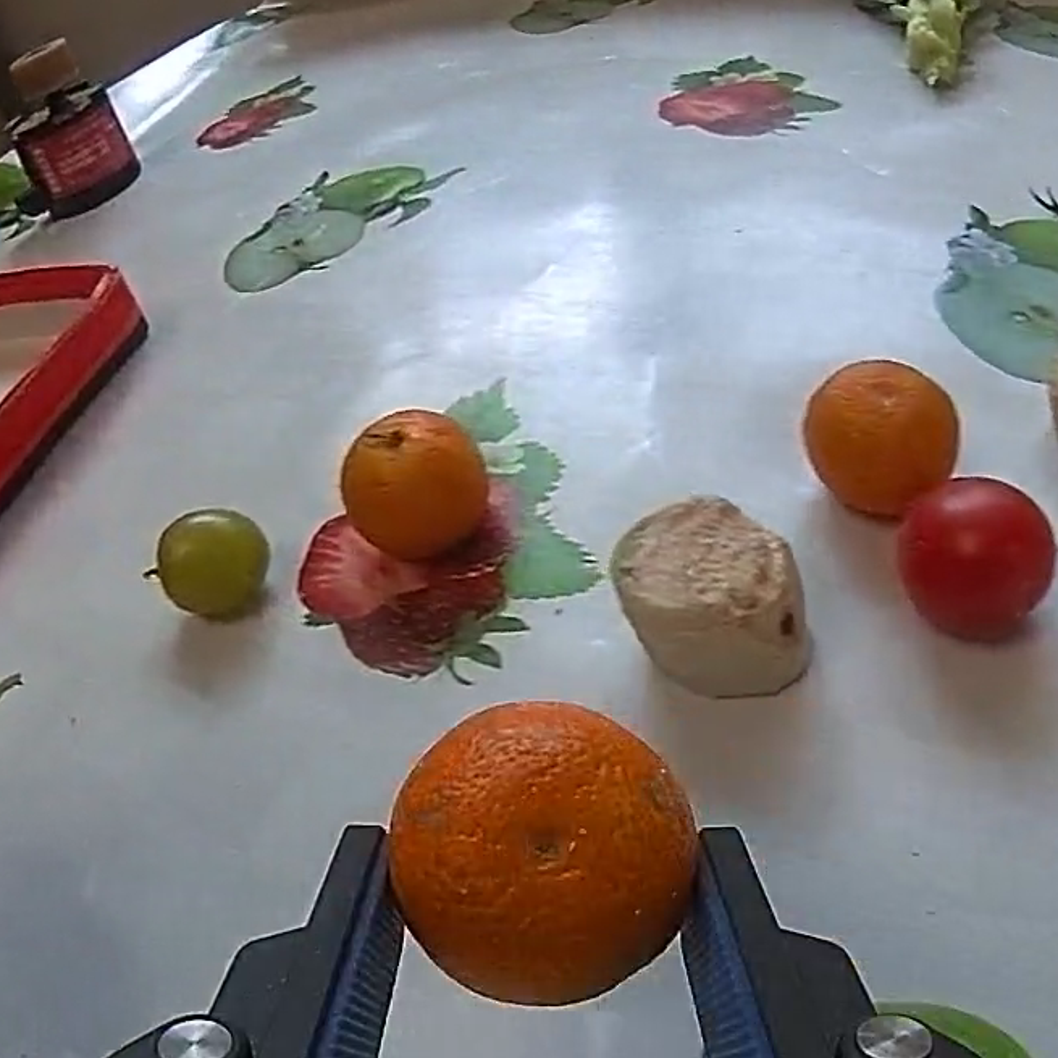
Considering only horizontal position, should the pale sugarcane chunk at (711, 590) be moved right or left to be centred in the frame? Left.
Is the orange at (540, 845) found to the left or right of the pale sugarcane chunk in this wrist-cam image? Left.
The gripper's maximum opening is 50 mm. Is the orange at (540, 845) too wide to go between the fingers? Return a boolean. False
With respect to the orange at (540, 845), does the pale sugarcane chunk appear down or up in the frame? Up.
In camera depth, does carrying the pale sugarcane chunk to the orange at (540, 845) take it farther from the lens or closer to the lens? Closer.
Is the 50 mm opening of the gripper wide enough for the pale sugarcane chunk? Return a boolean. True
